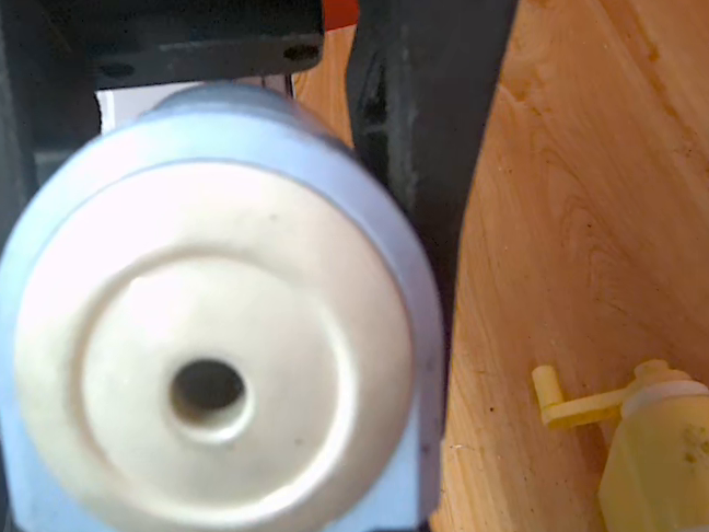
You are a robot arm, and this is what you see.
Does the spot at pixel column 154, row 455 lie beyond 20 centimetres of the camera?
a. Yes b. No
b. No

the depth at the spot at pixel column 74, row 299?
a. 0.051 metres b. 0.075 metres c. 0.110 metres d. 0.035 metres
b. 0.075 metres

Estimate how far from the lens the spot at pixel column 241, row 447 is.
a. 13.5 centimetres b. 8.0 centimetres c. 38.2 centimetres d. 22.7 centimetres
b. 8.0 centimetres

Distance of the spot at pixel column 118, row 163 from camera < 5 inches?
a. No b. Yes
b. Yes

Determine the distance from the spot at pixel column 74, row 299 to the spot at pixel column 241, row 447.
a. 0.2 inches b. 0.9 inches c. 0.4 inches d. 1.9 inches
b. 0.9 inches

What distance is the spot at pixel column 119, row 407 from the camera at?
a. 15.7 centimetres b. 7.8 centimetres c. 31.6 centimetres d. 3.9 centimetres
b. 7.8 centimetres

